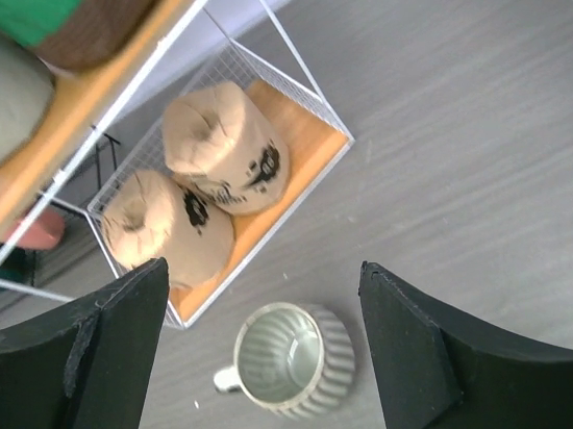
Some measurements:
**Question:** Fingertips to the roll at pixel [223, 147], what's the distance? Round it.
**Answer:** The roll at pixel [223, 147] is 25 cm away.

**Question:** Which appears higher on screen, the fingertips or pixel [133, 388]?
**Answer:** In the image, the fingertips appear higher than pixel [133, 388].

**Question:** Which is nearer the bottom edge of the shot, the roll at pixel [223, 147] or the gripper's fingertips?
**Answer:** The gripper's fingertips are closer to the bottom edge than the roll at pixel [223, 147].

